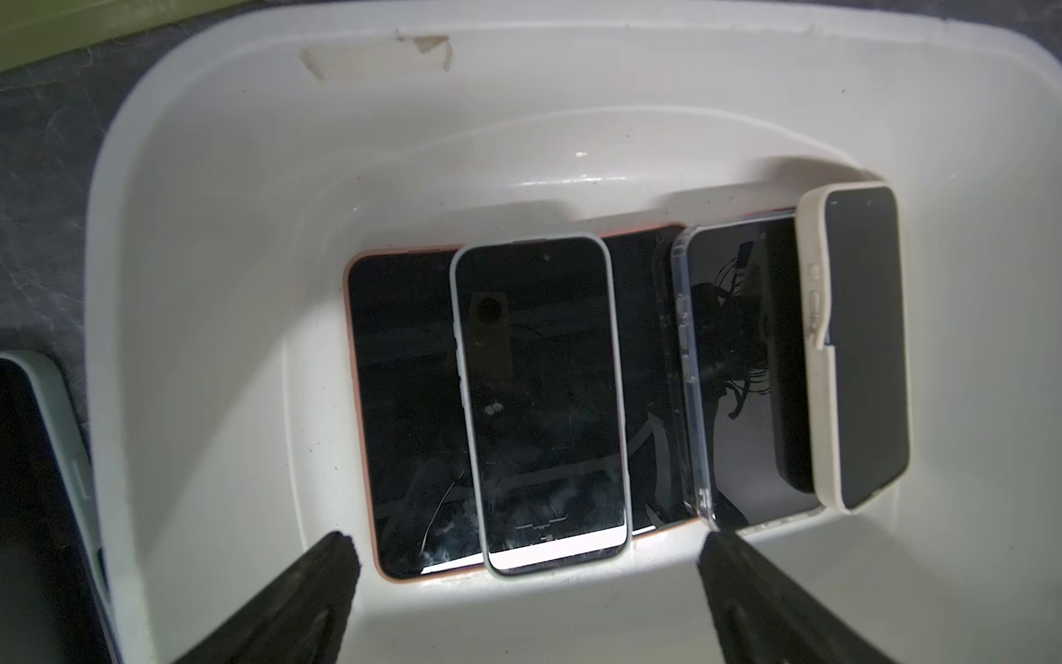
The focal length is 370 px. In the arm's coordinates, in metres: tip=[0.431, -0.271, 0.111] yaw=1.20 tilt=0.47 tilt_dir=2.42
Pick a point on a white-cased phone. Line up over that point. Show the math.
White-cased phone: at (540, 401)
Where the gripper would land: (499, 448)
Offset right in the image ≈ 0.019 m
Offset up in the image ≈ 0.019 m
Image right, in the arm's axes = (cos(yaw), sin(yaw)) = (cos(1.20), sin(1.20)) = (0.362, 0.932)
Image up, in the arm's axes = (-sin(yaw), cos(yaw)) = (-0.932, 0.362)
Move = offset right × image right + offset up × image up = 0.019 × (0.362, 0.932) + 0.019 × (-0.932, 0.362) = (-0.011, 0.025) m
Goal = tip + move = (0.431, -0.271) + (-0.011, 0.025) = (0.420, -0.246) m
Distance to move = √((-0.011)² + 0.025²) = 0.027 m
Lined up before the move (within 0.02 m)? 0.027 ≥ 0.02, so no
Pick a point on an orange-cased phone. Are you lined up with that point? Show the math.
Orange-cased phone: at (401, 401)
Where the gripper would land: (499, 448)
Offset right in the image ≈ -0.042 m
Offset up in the image ≈ 0.020 m
Image right, in the arm's axes = (cos(yaw), sin(yaw)) = (cos(1.20), sin(1.20)) = (0.362, 0.932)
Image up, in the arm's axes = (-sin(yaw), cos(yaw)) = (-0.932, 0.362)
Move = offset right × image right + offset up × image up = -0.042 × (0.362, 0.932) + 0.020 × (-0.932, 0.362) = (-0.034, -0.032) m
Goal = tip + move = (0.431, -0.271) + (-0.034, -0.032) = (0.397, -0.303) m
Distance to move = √((-0.034)² + (-0.032)²) = 0.047 m
Lined up (within 0.02 m)? 0.047 ≥ 0.02, so no
